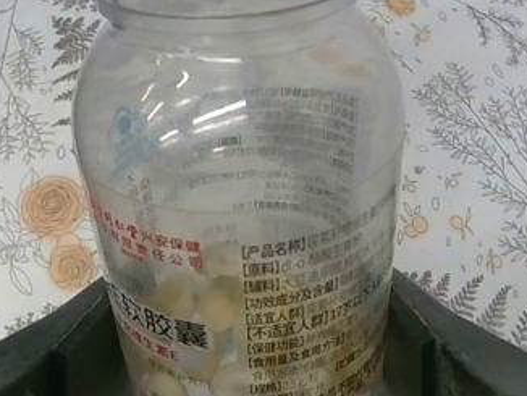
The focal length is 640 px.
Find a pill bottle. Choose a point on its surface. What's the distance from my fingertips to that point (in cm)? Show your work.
Where the fingertips would meet: at (251, 280), depth: about 14.9 cm
Pill bottle: at (240, 101), depth: about 7.7 cm
Forward = object depth - fingertip depth = 7.7 - 14.9 = -7.2 cm
Right of the fingertips: about 0.0 cm
Down from the fingertips: about -3.1 cm
Straight-line distance = sqrt(forward^2 + right^2 + down^2) = sqrt((-7.2)^2 + 0.0^2 + (-3.1)^2) = 7.8 cm
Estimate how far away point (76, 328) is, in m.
0.101
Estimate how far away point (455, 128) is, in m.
0.423
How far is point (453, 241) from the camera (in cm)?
39.6
